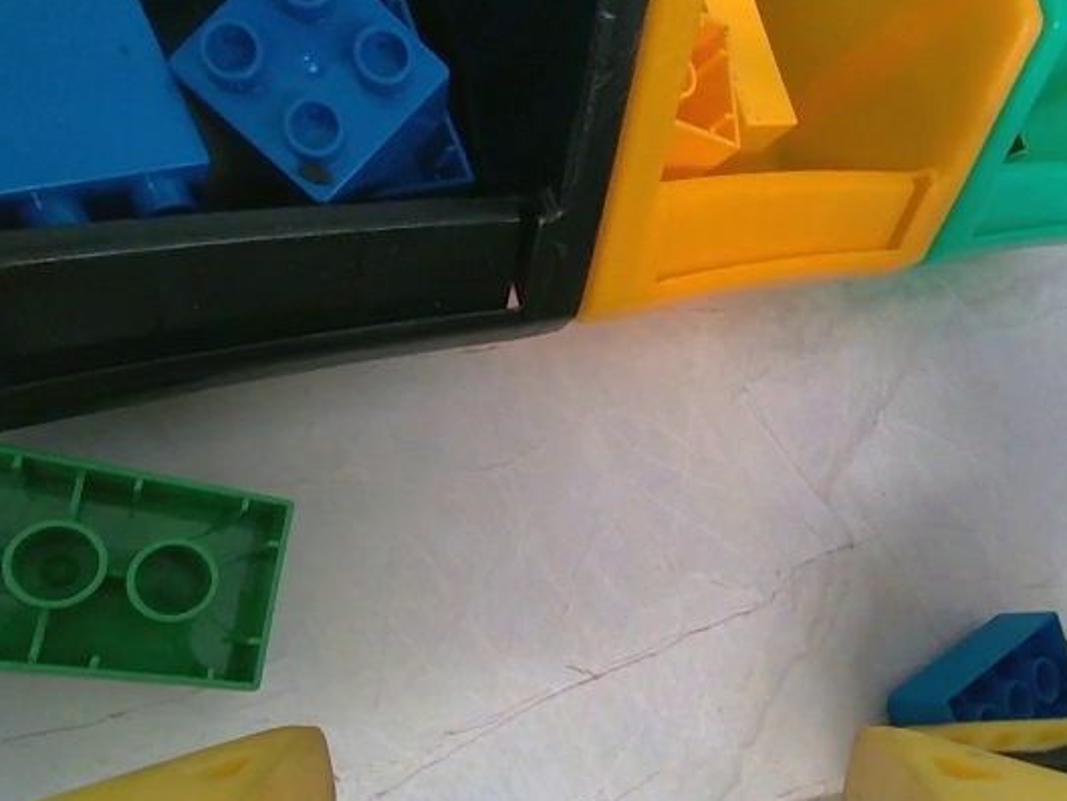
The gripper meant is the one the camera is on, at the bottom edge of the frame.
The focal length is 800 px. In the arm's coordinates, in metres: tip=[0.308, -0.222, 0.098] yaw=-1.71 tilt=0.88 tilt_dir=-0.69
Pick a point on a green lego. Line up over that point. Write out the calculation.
Green lego: at (91, 569)
Spot straight below the gripper: (375, 738)
Error right in the picture ≈ -0.052 m
Error up in the picture ≈ 0.028 m
Picture right, in the arm's axes = (cos(yaw), sin(yaw)) = (cos(-1.71), sin(-1.71)) = (-0.139, -0.990)
Picture up, in the arm's axes = (-sin(yaw), cos(yaw)) = (0.990, -0.139)
Move = error right · picture right + error up · picture up = -0.052 · (-0.139, -0.990) + 0.028 · (0.990, -0.139) = (0.035, 0.048) m
Target = tip + move = (0.308, -0.222) + (0.035, 0.048) = (0.343, -0.174) m
Length of the move = √(0.035² + 0.048²) = 0.059 m
Already lined up (within 0.02 m)? 0.059 ≥ 0.02, so no
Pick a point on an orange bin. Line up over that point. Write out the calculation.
Orange bin: at (902, 75)
Spot straight below the gripper: (375, 738)
Error right in the picture ≈ 0.112 m
Error up in the picture ≈ 0.165 m
Picture right, in the arm's axes = (cos(yaw), sin(yaw)) = (cos(-1.71), sin(-1.71)) = (-0.139, -0.990)
Picture up, in the arm's axes = (-sin(yaw), cos(yaw)) = (0.990, -0.139)
Move = error right · picture right + error up · picture up = 0.112 · (-0.139, -0.990) + 0.165 · (0.990, -0.139) = (0.148, -0.134) m
Target = tip + move = (0.308, -0.222) + (0.148, -0.134) = (0.456, -0.356) m
Length of the move = √(0.148² + (-0.134)²) = 0.200 m
Already lined up (within 0.02 m)? 0.200 ≥ 0.02, so no
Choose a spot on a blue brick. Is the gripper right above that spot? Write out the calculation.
Blue brick: at (1013, 670)
Spot straight below the gripper: (375, 738)
Error right in the picture ≈ 0.174 m
Error up in the picture ≈ 0.013 m
Picture right, in the arm's axes = (cos(yaw), sin(yaw)) = (cos(-1.71), sin(-1.71)) = (-0.139, -0.990)
Picture up, in the arm's axes = (-sin(yaw), cos(yaw)) = (0.990, -0.139)
Move = error right · picture right + error up · picture up = 0.174 · (-0.139, -0.990) + 0.013 · (0.990, -0.139) = (-0.011, -0.174) m
Target = tip + move = (0.308, -0.222) + (-0.011, -0.174) = (0.297, -0.396) m
Length of the move = √((-0.011)² + (-0.174)²) = 0.174 m
Lined up (within 0.02 m)? 0.174 ≥ 0.02, so no
